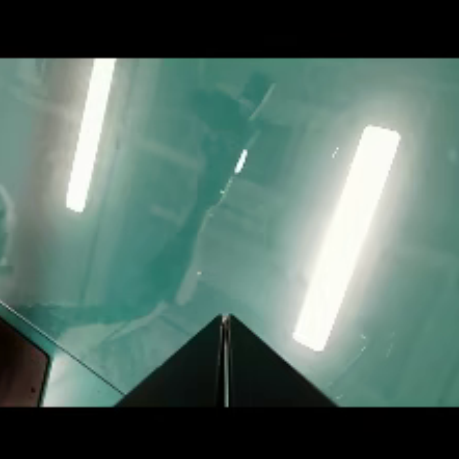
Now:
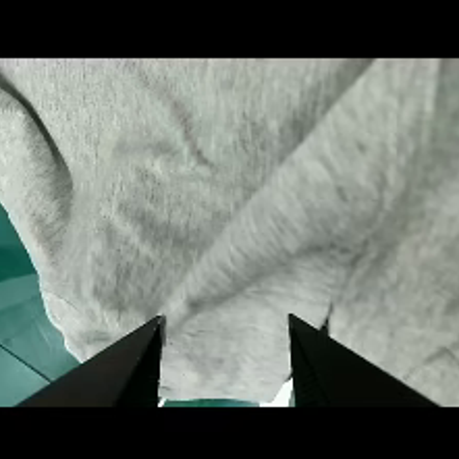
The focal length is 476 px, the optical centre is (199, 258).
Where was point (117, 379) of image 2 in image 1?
on the gripper
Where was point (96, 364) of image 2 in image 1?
on the gripper
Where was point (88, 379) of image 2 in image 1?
on the gripper
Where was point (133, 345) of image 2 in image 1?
on the gripper
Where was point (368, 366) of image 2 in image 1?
on the gripper
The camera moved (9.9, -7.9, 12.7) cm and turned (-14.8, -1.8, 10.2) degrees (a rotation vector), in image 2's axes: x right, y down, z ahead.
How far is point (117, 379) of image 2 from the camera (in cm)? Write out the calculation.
Same point in image 1: it moves with the camera, so can't triangulate
Depth ~ 11.9 cm
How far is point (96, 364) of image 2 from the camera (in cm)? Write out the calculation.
Same point in image 1: it moves with the camera, so can't triangulate
Depth ~ 12.6 cm
